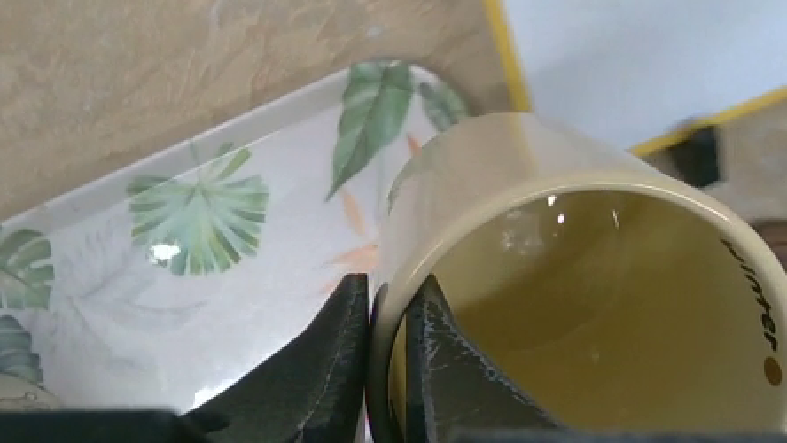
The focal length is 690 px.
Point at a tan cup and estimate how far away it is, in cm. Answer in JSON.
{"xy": [624, 298], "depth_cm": 19.9}
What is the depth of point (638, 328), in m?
0.186
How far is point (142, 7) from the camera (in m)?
0.354
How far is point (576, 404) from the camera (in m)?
0.181
